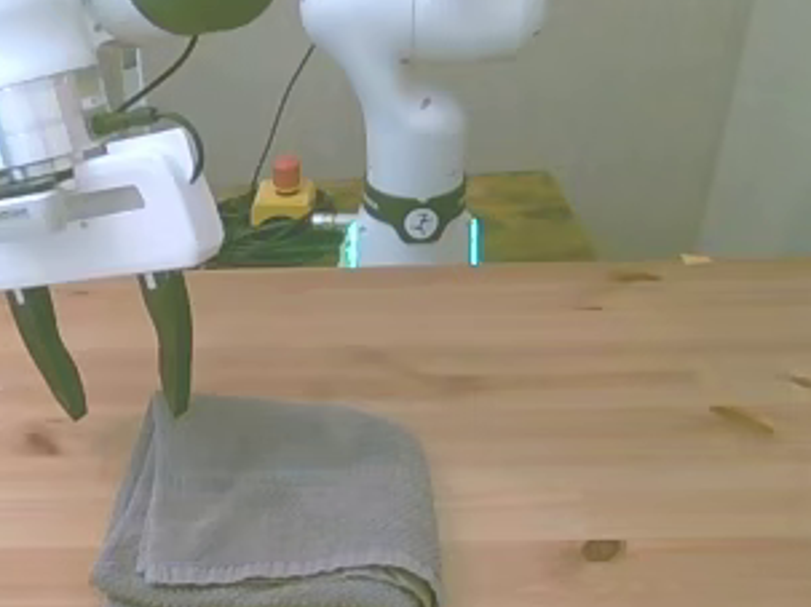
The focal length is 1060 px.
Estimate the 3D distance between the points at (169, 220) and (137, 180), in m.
0.030
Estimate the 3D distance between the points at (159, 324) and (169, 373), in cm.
3.3
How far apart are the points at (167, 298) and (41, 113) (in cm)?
13.4
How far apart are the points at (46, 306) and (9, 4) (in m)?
0.202
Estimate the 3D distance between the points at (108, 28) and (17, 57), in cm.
7.3
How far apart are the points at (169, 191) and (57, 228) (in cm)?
9.0
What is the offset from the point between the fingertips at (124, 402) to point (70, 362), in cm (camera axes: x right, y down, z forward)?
-3.9, -2.7, 1.6
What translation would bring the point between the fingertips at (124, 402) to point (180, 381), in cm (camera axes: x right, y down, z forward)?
4.0, -1.5, -2.7
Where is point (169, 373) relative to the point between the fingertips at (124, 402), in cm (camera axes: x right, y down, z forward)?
3.4, -2.1, -4.0
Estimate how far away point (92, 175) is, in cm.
63.6
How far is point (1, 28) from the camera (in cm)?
60.5
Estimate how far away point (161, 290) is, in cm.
65.5
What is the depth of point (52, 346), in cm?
71.7
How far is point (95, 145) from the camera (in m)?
0.638
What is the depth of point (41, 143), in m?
0.622
